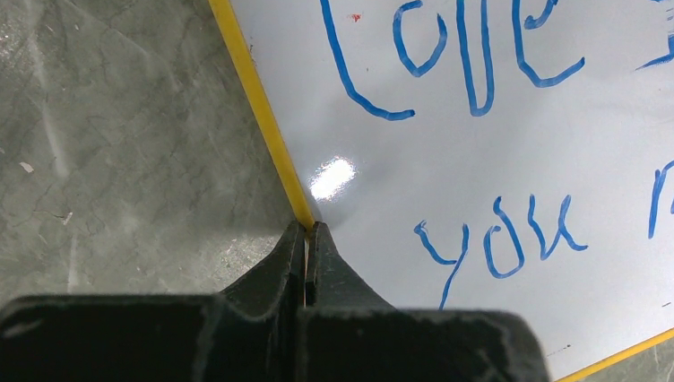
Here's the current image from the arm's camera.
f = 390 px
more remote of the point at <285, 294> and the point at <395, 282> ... point at <395, 282>
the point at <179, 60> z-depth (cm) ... 12
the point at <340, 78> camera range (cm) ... 13
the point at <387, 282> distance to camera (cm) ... 17
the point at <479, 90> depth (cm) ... 15
